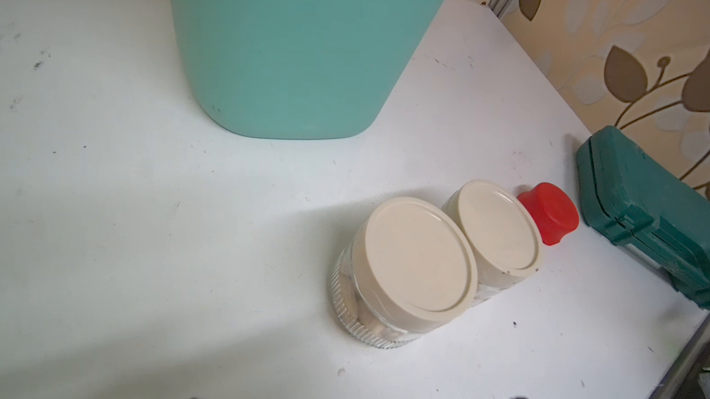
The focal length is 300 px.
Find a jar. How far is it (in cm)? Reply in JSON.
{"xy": [403, 282], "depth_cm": 17.1}
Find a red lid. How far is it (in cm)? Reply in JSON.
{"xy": [546, 202], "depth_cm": 34.9}
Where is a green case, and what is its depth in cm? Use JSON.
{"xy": [639, 205], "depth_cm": 38.2}
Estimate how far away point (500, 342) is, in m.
0.268
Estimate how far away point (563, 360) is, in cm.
28.8
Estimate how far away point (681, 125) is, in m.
0.540
